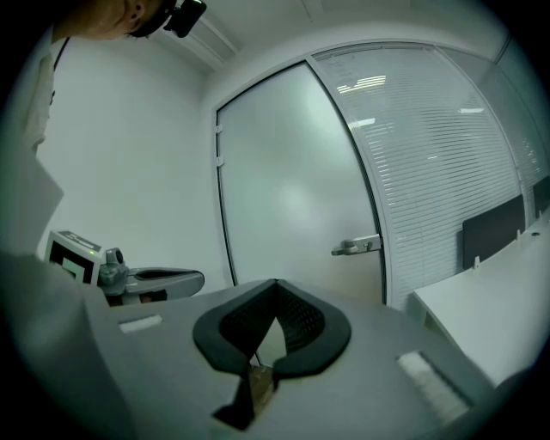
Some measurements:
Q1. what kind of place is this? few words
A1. an office-style room

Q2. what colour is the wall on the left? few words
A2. white or pale grey

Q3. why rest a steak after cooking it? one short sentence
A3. Resting lets the juices settle so less runs out when you cut it.

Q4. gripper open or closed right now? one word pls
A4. Open

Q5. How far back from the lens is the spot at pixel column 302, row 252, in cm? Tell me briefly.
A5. Depth: 61.7 centimeters.

